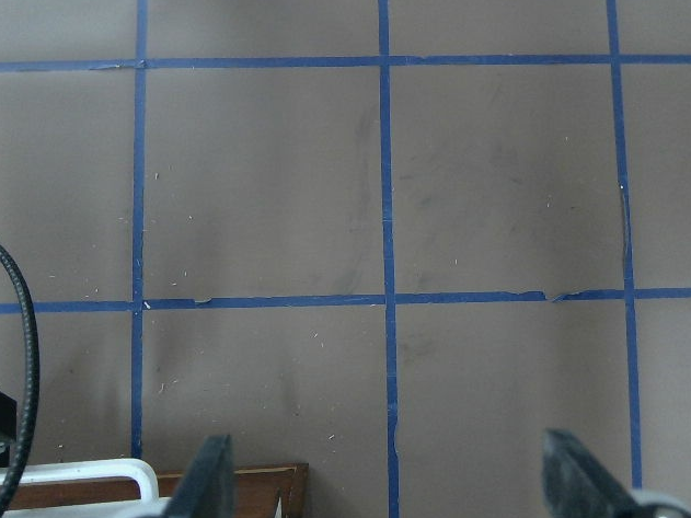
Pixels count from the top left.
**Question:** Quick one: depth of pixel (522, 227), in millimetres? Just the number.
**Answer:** 505

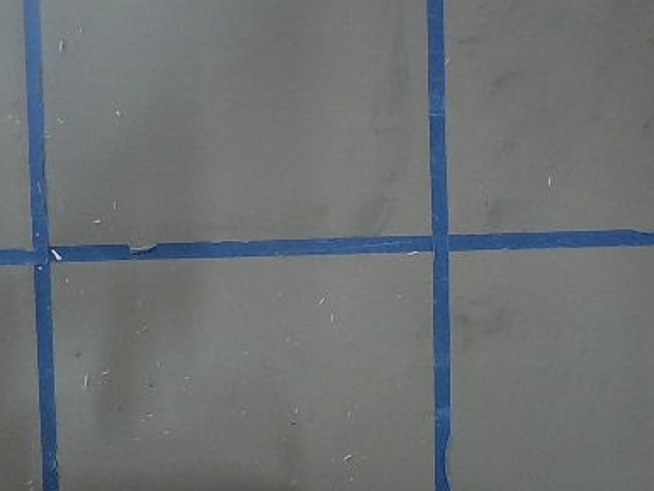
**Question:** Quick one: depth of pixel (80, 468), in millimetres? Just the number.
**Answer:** 482

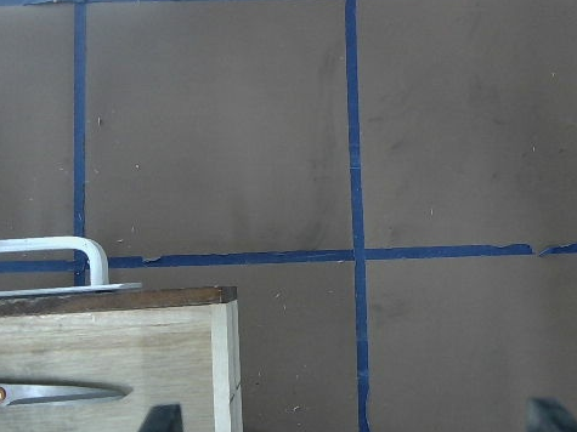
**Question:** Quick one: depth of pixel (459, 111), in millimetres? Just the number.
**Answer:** 501

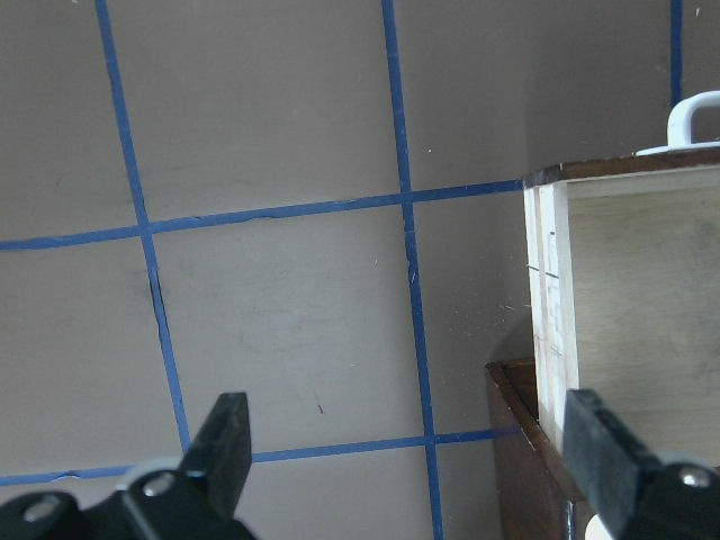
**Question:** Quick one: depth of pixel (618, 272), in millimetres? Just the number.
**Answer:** 361

